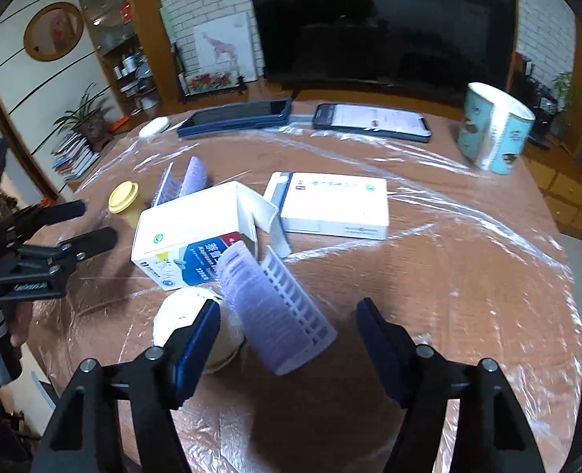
farther object (the dark tablet at (x=238, y=118) | the purple hair roller at (x=270, y=311)): the dark tablet
farther object (the crumpled white wad at (x=182, y=315) | the phone at (x=371, y=122)): the phone
farther object (the open white medicine box at (x=194, y=231) | the white oval case at (x=154, y=127)): the white oval case
farther object (the yellow cup at (x=123, y=201) | the plastic-covered table at (x=461, y=275)): the yellow cup
farther object (the spot at (x=167, y=110) | the closed white box at (x=333, y=205)): the spot at (x=167, y=110)
farther object (the spot at (x=205, y=292) | the spot at (x=308, y=110)): the spot at (x=308, y=110)
